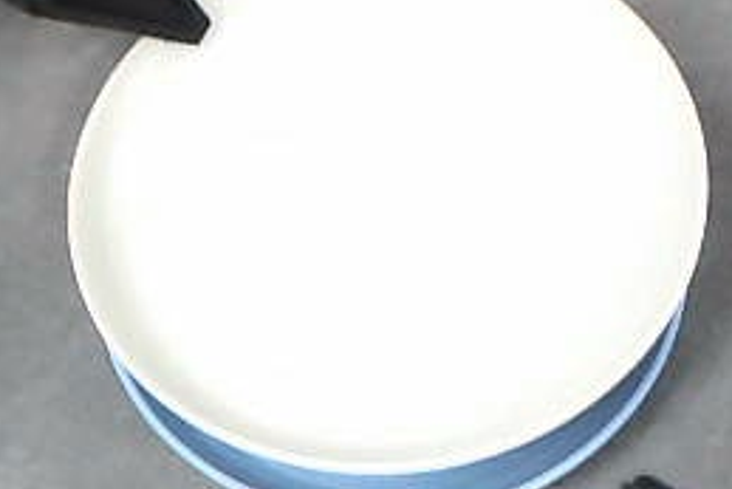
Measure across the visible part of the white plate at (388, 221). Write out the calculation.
True size ≈ 20.6 cm
Edges: (69, 199), (705, 199)
Size in the image = 705 − 69 = 636 px
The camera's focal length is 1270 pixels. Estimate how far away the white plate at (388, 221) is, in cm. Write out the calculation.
Depth = focal length × true size ÷ size in the image = 1270 × 20.6 ÷ 636 = 41.1 cm
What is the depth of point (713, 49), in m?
0.483
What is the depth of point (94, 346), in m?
0.458
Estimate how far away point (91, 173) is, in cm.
44.3
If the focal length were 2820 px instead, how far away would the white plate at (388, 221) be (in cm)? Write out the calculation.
Depth = focal length × true size ÷ size in the image = 2820 × 20.6 ÷ 636 = 91.3 cm
